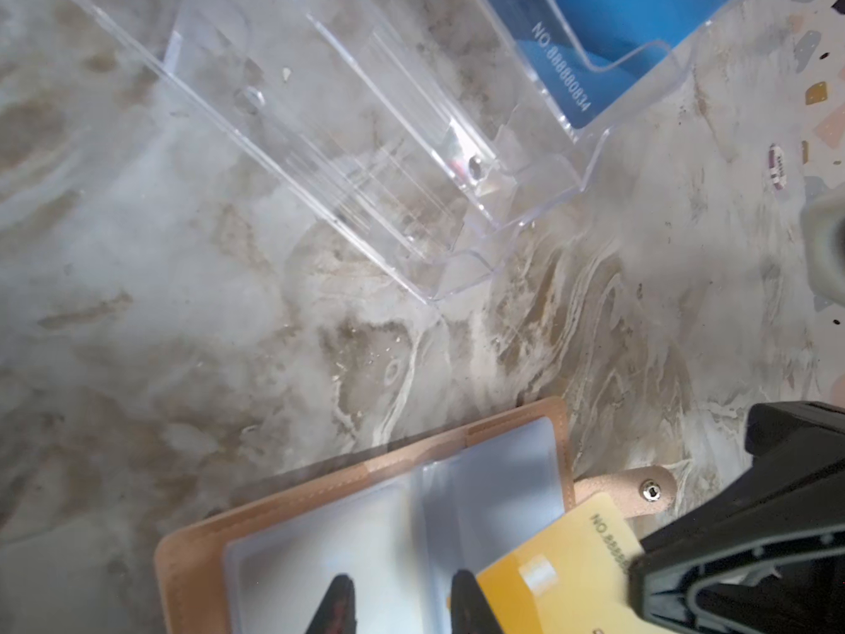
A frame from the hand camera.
Would the blue credit card at (x=631, y=4) be on the left or right hand side of a person facing the camera head-on?
Answer:
left
Which direction, right or left, would a camera pan that heads away from the blue credit card at (x=631, y=4)?
Answer:
left
